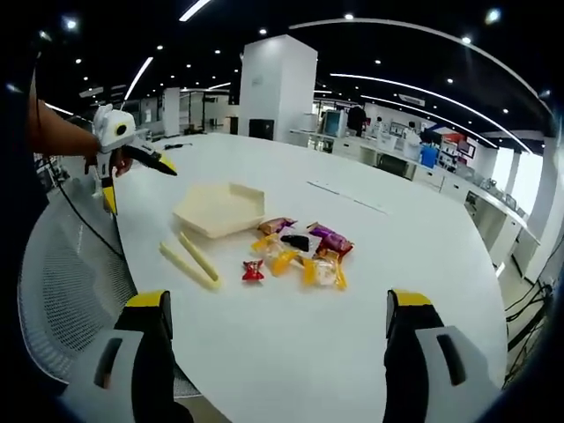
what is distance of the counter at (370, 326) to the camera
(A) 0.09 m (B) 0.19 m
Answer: (B)
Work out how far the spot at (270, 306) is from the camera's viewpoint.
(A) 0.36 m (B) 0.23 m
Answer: (B)
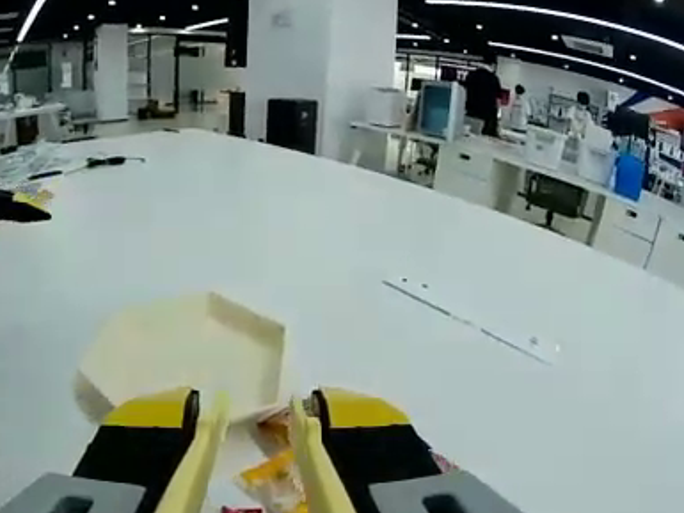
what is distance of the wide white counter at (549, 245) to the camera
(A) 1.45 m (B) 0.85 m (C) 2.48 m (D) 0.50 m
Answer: (B)
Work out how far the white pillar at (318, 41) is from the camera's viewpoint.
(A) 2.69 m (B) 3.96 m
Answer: (A)
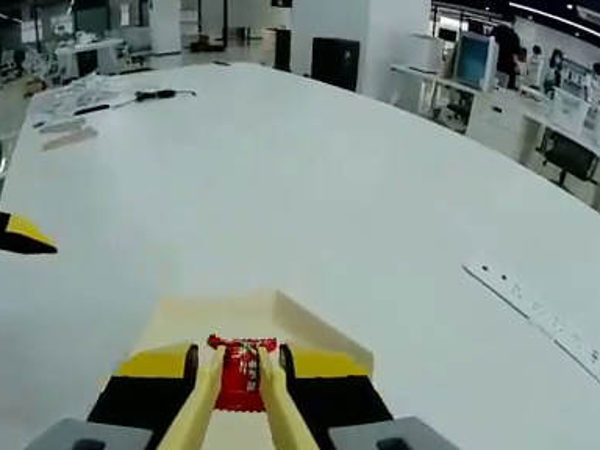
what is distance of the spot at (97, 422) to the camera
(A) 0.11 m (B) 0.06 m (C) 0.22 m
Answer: (B)
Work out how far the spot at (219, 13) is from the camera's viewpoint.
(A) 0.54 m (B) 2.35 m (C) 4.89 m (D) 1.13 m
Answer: (C)
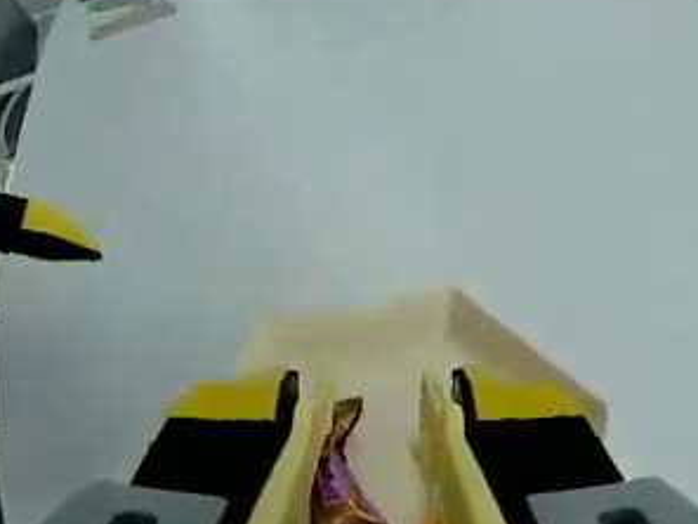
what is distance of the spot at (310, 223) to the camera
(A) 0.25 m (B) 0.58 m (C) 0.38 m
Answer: (C)
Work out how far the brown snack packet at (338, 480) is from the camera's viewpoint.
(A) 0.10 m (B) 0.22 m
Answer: (B)
